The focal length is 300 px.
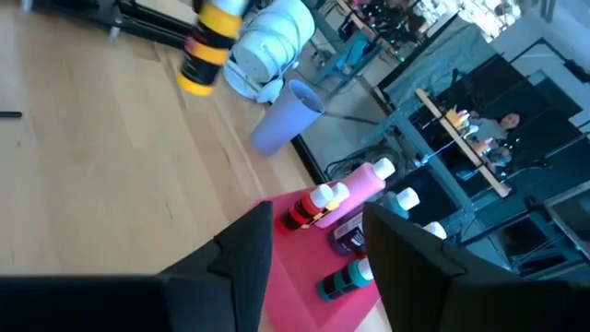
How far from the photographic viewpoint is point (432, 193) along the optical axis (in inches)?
105.43

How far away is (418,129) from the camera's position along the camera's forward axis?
299.4 cm

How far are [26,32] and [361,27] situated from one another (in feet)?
10.74

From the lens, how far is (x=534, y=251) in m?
2.84

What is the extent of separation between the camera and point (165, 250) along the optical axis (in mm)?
325

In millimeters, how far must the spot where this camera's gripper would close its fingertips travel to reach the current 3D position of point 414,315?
46

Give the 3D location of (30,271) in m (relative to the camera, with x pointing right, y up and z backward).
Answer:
(-0.214, -0.088, -0.242)

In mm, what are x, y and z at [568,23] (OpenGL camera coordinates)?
(3220, 1640, -3492)

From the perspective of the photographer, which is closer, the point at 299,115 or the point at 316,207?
the point at 316,207

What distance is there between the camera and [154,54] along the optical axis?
0.52 metres

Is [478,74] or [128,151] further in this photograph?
[478,74]

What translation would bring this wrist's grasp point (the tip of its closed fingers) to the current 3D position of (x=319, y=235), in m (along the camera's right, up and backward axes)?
(0.034, -0.105, -0.407)

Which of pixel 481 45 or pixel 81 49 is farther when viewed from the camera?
pixel 481 45

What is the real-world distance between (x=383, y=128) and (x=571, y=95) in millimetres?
1873

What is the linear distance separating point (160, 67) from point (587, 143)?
400.5 centimetres

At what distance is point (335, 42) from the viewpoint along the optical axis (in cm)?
344.9

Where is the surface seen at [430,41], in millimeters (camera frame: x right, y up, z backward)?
(2001, 1786, -4367)

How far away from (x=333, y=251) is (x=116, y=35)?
50.4cm

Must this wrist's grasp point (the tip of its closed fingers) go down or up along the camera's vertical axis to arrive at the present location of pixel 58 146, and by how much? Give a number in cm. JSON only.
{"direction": "up", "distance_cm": 3.7}

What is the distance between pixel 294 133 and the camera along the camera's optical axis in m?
0.52

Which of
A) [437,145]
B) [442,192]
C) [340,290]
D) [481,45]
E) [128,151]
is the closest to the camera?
[128,151]

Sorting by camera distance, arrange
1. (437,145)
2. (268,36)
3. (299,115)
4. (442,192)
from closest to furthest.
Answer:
(299,115), (268,36), (442,192), (437,145)

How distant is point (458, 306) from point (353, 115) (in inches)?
153.52

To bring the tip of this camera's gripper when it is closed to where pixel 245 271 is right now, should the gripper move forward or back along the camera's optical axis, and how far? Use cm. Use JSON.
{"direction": "back", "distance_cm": 4.1}

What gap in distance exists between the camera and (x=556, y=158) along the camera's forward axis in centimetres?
310.4

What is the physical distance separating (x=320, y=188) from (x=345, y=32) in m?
3.45

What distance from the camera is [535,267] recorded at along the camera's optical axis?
2.81 meters
